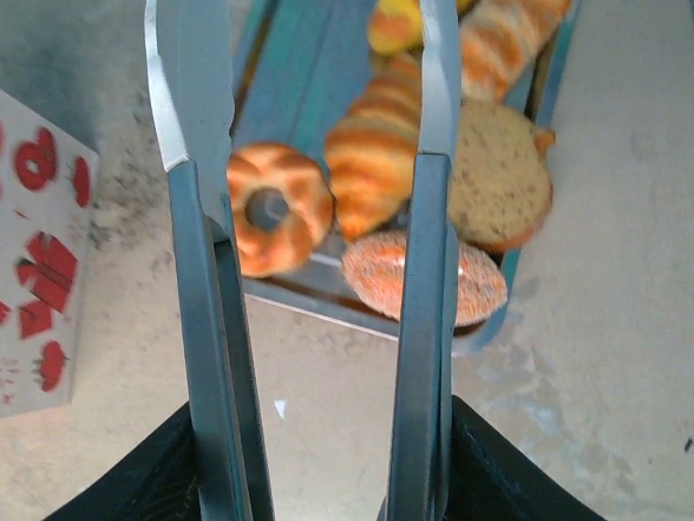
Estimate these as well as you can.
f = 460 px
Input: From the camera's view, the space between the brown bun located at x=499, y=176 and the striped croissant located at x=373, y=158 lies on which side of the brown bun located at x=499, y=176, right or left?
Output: Left.
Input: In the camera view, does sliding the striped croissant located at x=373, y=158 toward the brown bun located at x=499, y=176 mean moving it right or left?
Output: Right.
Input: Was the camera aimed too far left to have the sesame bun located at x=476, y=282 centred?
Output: Yes.
